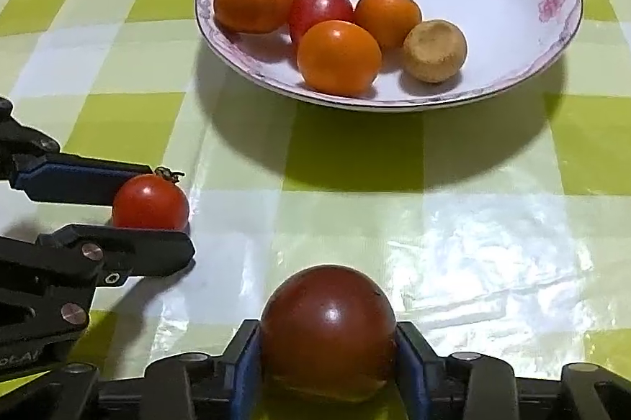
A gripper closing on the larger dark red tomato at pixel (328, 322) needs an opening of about 3 cm.
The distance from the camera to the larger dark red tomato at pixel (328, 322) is 13 cm.
